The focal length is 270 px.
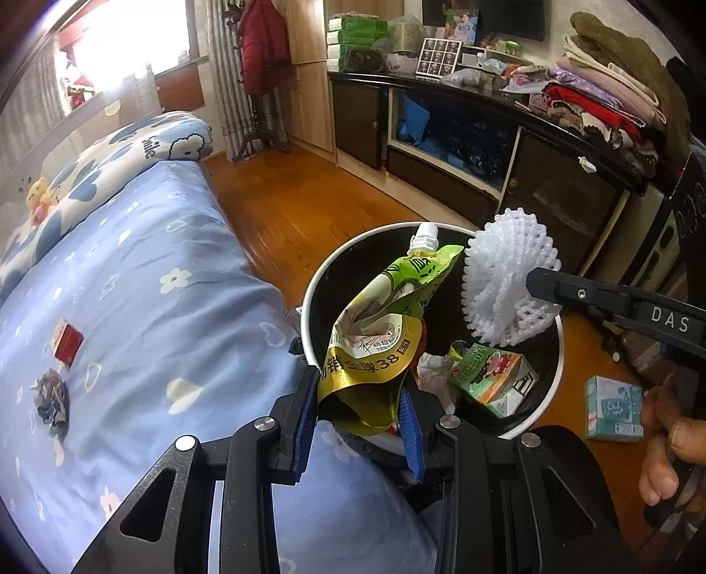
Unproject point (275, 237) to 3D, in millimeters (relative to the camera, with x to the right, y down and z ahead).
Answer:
(-334, -271, 1082)

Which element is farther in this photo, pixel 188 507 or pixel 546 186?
pixel 546 186

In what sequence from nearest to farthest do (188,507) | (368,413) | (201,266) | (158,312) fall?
1. (188,507)
2. (368,413)
3. (158,312)
4. (201,266)

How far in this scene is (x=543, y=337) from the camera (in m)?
0.165

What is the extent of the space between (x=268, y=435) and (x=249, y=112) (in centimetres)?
216.3

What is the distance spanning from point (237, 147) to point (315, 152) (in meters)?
0.643

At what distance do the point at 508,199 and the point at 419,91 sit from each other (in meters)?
0.516

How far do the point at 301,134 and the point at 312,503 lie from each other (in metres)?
1.997

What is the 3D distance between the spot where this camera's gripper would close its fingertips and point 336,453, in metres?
0.114

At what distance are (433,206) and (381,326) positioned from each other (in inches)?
41.30

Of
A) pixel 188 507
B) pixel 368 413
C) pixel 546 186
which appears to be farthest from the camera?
pixel 546 186

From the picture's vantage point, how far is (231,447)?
0.215 ft

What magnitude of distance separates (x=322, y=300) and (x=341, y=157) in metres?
1.459

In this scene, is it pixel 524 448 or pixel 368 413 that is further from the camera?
pixel 368 413

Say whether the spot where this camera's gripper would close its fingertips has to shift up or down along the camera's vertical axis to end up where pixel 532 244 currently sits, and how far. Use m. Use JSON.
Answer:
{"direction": "up", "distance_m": 0.064}

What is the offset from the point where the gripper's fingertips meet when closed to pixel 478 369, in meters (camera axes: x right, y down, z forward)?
(0.100, 0.020, 0.072)

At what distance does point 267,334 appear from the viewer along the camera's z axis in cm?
28.9

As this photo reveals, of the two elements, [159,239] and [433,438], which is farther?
[159,239]

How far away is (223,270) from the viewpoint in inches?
12.86

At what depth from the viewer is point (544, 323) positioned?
0.112m

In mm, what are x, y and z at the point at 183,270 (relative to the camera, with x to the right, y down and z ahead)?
(-205, -39, 277)

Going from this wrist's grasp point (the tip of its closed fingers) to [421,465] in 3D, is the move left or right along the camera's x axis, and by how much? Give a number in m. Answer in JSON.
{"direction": "right", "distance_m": 0.019}

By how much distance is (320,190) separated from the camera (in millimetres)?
1316

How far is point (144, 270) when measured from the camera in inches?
10.39

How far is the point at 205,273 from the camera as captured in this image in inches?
11.81

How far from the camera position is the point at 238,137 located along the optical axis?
63.66 inches

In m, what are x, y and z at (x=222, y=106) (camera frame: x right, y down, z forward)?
(-0.946, -1.393, 1.387)
